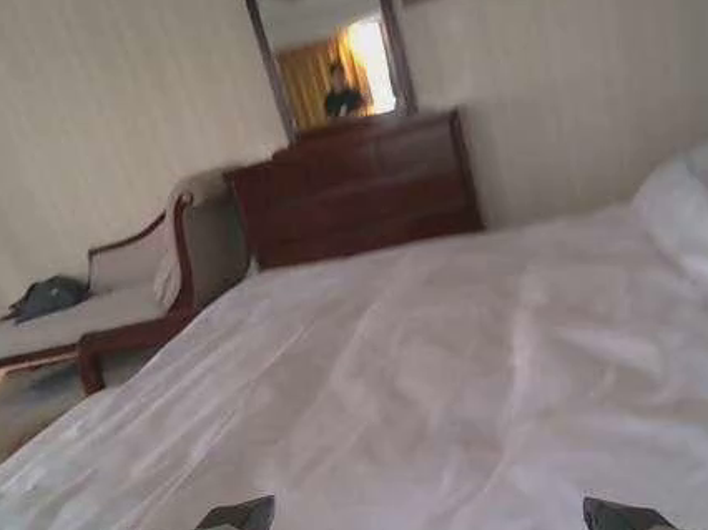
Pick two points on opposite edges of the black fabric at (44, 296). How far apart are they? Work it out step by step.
Real size ≈ 42.4 cm
Endpoints: (11, 308), (84, 284)
Size in pixels = √((84 − 11)² + (308 − 284)²) = 77 px
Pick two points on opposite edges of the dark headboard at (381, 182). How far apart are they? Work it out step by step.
Real size ≈ 109.4 cm
Endpoints: (241, 210), (469, 166)
Size in pixels = √((469 − 241)² + (210 − 166)²) = 232 px
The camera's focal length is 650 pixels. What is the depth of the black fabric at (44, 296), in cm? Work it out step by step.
Distance from the camera = focal length × real size / size in pixels = 650 × 42.4 / 77 = 357.9 cm
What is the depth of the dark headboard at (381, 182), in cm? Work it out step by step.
Distance from the camera = focal length × real size / size in pixels = 650 × 109.4 / 232 = 306.5 cm
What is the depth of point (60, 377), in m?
3.722
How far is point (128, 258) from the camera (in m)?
3.667
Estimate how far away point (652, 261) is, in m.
1.017
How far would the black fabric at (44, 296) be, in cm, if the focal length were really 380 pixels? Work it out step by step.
Distance from the camera = focal length × real size / size in pixels = 380 × 42.4 / 77 = 209.2 cm
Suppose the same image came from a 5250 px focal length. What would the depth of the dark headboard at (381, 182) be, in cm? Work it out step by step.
Distance from the camera = focal length × real size / size in pixels = 5250 × 109.4 / 232 = 2475.6 cm
